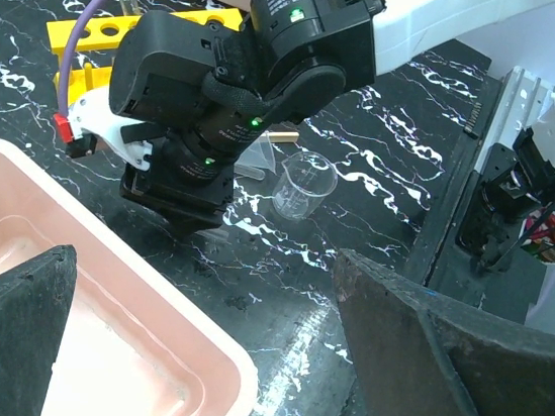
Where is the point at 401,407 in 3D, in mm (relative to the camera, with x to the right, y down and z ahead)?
(27, 45, 103)

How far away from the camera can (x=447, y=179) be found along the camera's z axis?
639 millimetres

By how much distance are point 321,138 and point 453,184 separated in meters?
0.19

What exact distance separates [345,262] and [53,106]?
48.7 centimetres

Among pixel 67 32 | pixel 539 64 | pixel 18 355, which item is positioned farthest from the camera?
pixel 539 64

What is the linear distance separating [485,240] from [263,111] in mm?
422

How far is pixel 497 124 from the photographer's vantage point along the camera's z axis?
0.72 meters

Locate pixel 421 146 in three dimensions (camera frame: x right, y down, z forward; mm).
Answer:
(198, -86, 652)

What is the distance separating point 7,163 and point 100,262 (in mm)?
107

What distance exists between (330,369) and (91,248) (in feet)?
0.91

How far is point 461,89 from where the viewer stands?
29.02 inches

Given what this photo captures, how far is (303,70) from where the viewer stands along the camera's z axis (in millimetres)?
254

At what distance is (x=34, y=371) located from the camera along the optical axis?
10.7 centimetres

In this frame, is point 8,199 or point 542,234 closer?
point 8,199

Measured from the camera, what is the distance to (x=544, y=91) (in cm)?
79.0

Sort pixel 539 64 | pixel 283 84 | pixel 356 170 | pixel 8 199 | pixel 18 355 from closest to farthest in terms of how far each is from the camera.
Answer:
pixel 18 355, pixel 283 84, pixel 8 199, pixel 356 170, pixel 539 64

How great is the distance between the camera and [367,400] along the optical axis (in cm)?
12.5

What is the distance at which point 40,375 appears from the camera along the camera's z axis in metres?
0.11

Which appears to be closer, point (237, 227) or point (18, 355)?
point (18, 355)

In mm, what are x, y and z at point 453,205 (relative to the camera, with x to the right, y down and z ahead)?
(229, -4, 619)

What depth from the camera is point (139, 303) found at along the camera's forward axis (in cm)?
34.8

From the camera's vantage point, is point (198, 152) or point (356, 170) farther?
point (356, 170)

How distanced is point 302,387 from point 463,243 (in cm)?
28.7
